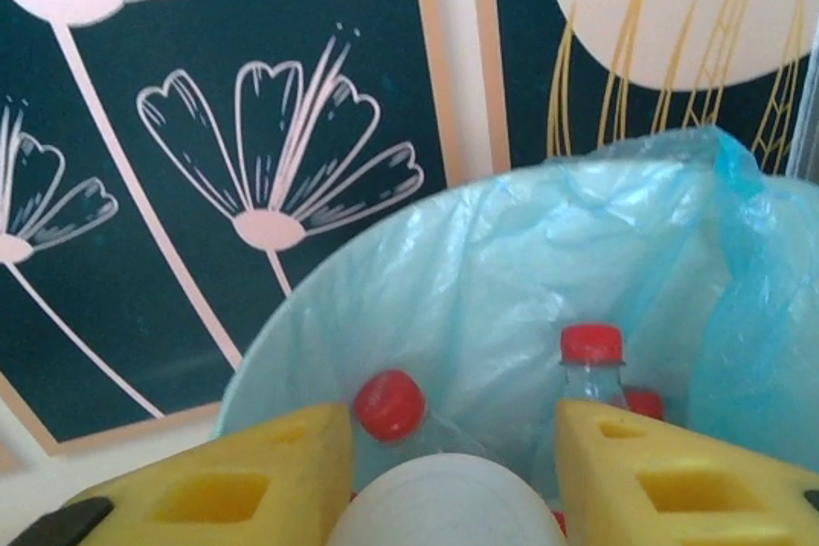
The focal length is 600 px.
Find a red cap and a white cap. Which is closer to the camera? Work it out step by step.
Red cap: pixel (388, 404), depth ≈ 26.4 cm
White cap: pixel (446, 511), depth ≈ 7.5 cm
Compare the depths: 7.5 < 26.4
Closer: white cap
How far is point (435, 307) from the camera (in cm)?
28.6
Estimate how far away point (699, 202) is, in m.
0.269
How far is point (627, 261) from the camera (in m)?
0.286
